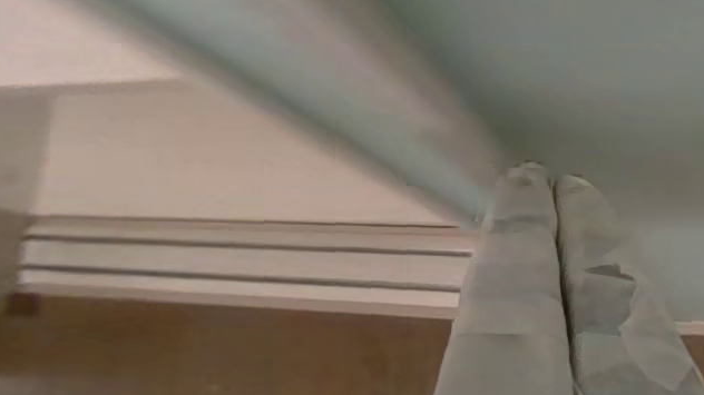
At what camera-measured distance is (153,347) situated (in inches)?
39.94

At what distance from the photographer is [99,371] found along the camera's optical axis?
1.038m

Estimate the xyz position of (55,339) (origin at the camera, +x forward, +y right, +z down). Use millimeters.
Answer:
(1080, -409, 202)

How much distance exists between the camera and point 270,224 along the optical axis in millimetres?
900

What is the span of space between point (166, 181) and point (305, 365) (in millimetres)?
295

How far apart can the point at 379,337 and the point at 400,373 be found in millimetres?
52

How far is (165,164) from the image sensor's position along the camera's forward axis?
0.981m

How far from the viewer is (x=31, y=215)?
1051mm

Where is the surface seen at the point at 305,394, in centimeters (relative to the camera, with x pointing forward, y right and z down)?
(90.9, -5.6, 24.7)

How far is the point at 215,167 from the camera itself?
948 millimetres

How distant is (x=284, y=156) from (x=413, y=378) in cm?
31.4

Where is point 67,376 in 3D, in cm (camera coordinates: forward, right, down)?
(105.5, -38.5, 24.9)

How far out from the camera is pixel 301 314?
0.945 metres

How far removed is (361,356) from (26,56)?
543 mm

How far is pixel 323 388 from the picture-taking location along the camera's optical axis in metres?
0.902

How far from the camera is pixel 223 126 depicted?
37.65 inches
